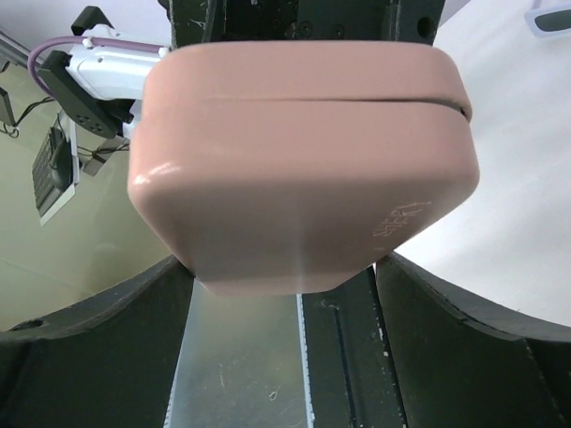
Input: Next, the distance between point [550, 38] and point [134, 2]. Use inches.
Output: 25.2 inches.
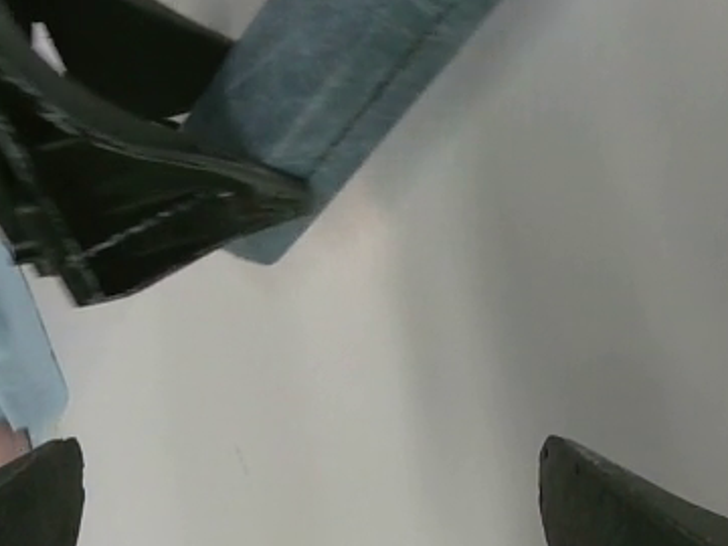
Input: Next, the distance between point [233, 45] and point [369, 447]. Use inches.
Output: 7.2 inches.
